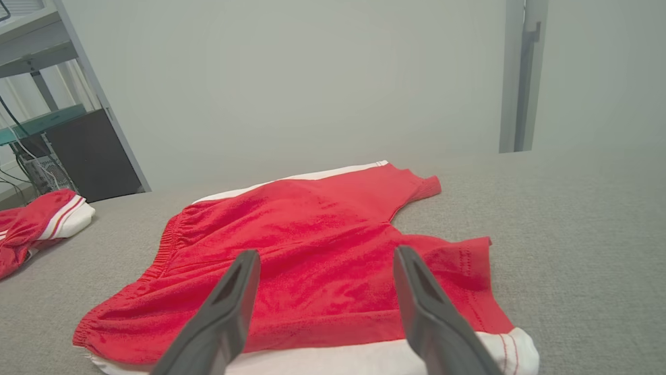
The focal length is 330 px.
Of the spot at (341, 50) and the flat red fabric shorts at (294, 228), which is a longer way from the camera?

the spot at (341, 50)

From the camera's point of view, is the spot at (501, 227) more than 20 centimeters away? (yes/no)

yes

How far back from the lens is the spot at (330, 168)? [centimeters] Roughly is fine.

82 centimeters

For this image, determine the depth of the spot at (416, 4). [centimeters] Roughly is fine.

66 centimeters

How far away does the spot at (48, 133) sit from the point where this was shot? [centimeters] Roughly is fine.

123 centimeters

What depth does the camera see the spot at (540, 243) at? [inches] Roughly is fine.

10 inches

